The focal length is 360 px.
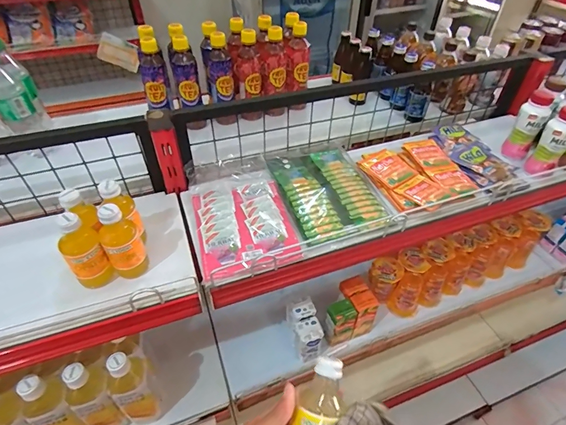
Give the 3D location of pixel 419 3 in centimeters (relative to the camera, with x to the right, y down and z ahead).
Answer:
(78.9, -120.5, 205.1)

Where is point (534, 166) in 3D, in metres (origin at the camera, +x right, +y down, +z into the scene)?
(0.500, -0.091, 0.706)

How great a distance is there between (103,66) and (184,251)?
216.1 cm

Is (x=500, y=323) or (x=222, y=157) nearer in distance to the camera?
(x=222, y=157)

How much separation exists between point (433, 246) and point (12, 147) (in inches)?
33.52

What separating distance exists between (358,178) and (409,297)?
30.5 cm

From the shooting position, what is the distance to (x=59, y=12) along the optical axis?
185.5cm

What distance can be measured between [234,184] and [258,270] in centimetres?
20.9

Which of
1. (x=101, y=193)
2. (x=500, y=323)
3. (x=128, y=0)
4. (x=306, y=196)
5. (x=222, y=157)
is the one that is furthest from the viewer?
(x=128, y=0)

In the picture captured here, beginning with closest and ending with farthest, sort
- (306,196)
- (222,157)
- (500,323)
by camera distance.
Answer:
(306,196) < (222,157) < (500,323)

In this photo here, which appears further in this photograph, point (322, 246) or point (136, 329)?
point (322, 246)

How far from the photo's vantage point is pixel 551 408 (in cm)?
137.9

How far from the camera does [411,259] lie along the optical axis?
32.15 inches

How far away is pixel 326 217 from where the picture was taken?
625mm

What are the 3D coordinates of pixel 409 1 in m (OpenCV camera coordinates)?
(0.722, -1.205, 2.035)

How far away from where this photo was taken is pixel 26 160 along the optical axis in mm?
761

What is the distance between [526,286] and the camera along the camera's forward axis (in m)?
0.894

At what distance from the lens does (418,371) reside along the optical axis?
1.085m

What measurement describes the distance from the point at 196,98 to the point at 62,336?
1.774 feet

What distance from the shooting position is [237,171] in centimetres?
72.6

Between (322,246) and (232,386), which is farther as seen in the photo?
(232,386)

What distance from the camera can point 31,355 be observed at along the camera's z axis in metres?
0.481

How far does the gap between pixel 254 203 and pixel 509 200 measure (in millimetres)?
499
